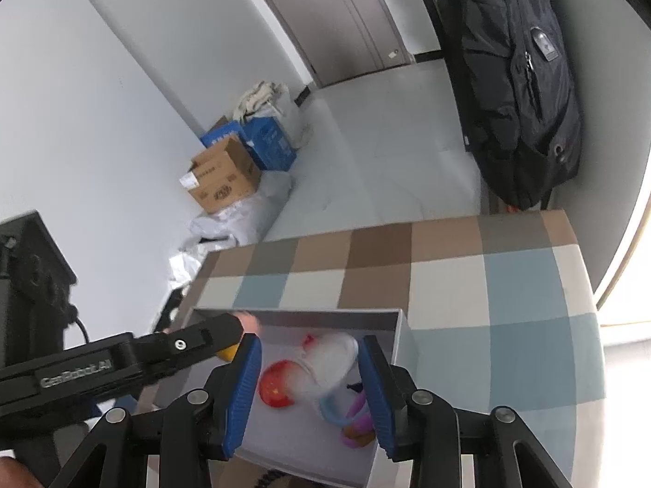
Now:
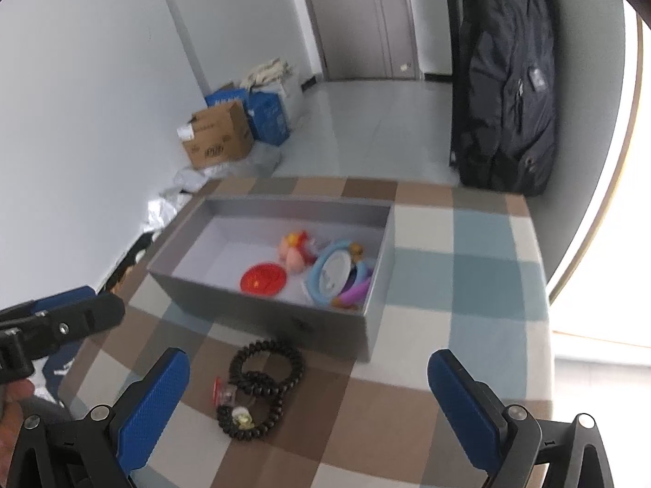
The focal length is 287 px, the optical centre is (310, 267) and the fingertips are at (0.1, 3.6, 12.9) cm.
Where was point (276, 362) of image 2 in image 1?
[298, 486]
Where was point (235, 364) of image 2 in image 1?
out of view
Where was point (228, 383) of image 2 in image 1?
out of view
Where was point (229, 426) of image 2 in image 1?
out of view
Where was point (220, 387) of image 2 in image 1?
out of view
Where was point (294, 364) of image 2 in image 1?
out of view
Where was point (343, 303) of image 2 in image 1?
[356, 432]
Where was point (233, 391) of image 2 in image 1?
out of view
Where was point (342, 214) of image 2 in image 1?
[343, 321]
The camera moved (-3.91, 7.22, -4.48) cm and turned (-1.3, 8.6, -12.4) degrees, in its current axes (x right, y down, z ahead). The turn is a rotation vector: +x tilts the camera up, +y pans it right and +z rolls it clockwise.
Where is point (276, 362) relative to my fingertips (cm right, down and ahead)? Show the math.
In image 1: (298, 486)
Lens distortion: too large to triangulate
Depth ≈ 20.4 cm
Right of the camera ≈ -2.5 cm
Down from the camera ≈ 7.0 cm
Offset = (right, down, depth) - fingertips = (-2.5, 7.0, 20.4) - (0.1, 3.6, 12.9) = (-2.6, 3.4, 7.5) cm
Between the fingers? no
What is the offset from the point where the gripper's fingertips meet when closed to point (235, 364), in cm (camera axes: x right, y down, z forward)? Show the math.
In image 1: out of view, so can't triangulate
Depth ≈ 18.7 cm
Right of the camera ≈ -5.2 cm
Down from the camera ≈ 6.7 cm
Offset = (right, down, depth) - fingertips = (-5.2, 6.7, 18.7) - (0.1, 3.6, 12.9) = (-5.3, 3.1, 5.8) cm
Between the fingers? no
